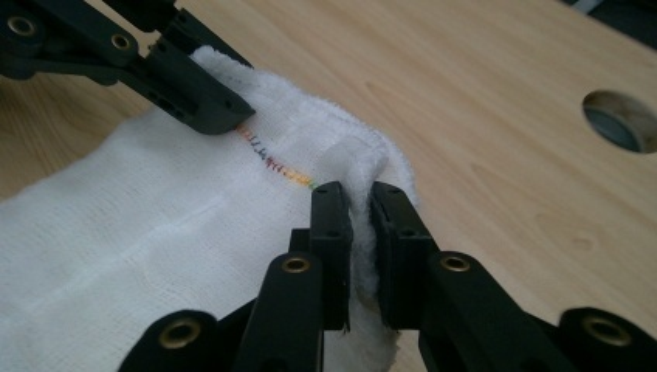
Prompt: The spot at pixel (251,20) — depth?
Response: 8.7 in.

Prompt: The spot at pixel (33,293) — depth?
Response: 4.0 in.

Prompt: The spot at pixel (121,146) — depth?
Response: 5.8 in.

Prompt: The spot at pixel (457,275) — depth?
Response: 2.5 in.

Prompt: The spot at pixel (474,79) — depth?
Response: 8.3 in.

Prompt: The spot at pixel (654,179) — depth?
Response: 7.3 in.

